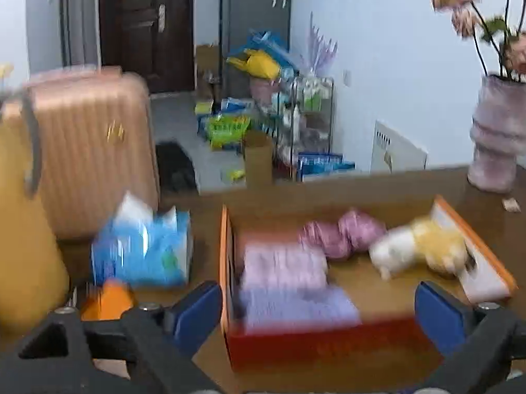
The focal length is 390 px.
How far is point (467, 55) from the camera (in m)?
1.12
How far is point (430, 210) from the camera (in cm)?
59.8
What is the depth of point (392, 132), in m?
1.62
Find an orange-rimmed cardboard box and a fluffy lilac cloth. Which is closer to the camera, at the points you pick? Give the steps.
Orange-rimmed cardboard box: at (389, 326), depth ≈ 37.4 cm
Fluffy lilac cloth: at (271, 266), depth ≈ 45.7 cm
Comparison: 37.4 < 45.7
Answer: orange-rimmed cardboard box
